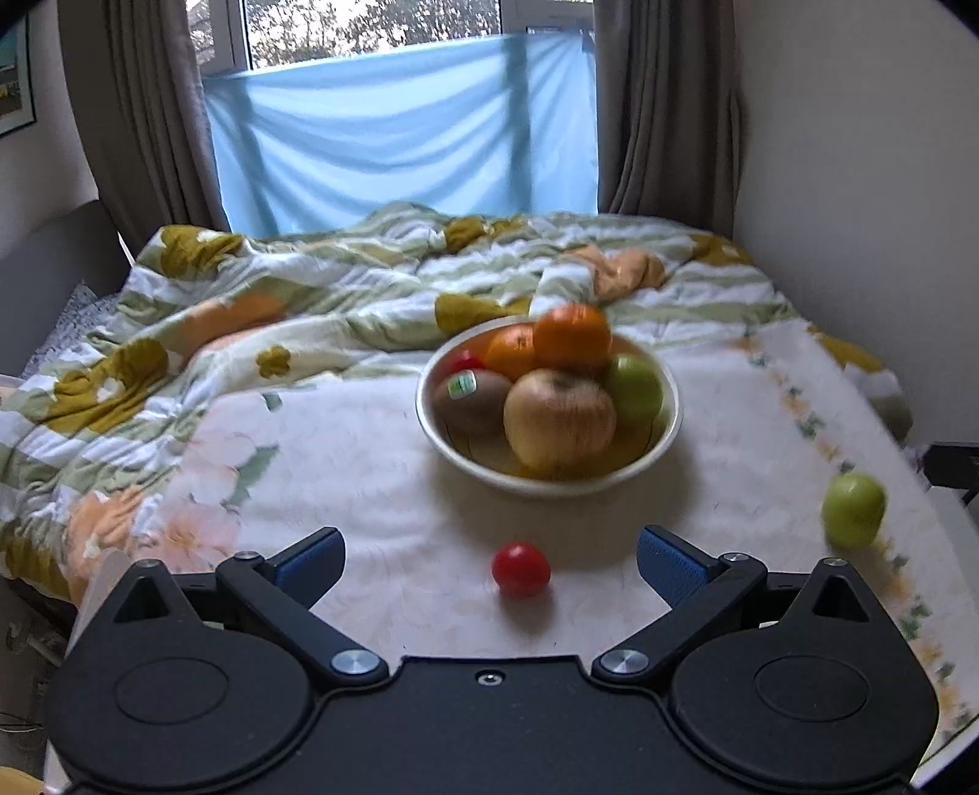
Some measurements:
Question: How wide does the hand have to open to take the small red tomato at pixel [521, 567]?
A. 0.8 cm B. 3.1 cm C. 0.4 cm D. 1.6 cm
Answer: B.

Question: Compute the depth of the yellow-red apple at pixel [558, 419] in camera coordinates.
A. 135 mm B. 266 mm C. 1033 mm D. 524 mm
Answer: B.

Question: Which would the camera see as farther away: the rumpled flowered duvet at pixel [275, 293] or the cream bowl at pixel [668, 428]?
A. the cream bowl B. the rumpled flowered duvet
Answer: B.

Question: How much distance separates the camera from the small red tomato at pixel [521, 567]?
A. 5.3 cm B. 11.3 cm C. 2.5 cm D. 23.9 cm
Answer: D.

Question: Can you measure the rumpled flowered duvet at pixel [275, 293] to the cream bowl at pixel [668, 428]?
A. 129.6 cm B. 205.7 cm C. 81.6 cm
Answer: C.

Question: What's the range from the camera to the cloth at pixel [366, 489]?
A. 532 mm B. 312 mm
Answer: B.

